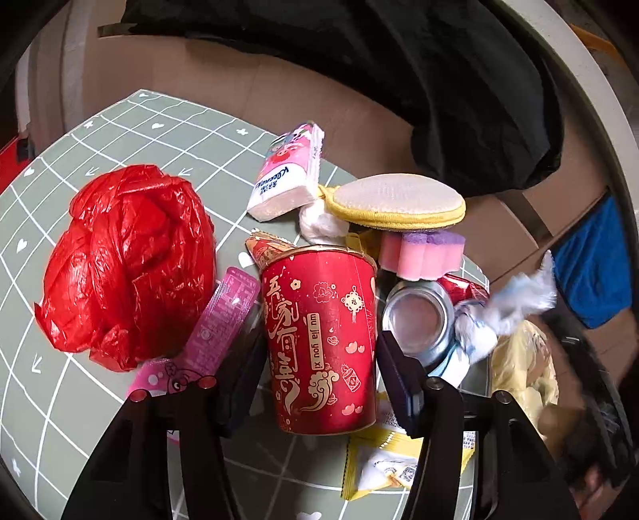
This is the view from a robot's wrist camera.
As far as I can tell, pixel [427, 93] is 17 cm from the camera.
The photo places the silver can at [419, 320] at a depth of 16 cm.
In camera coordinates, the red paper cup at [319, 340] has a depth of 10 cm.
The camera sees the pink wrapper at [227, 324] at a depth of 11 cm.
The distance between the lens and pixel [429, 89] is 17 cm.
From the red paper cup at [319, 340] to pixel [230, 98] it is 31 cm.
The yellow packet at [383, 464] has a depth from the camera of 11 cm.
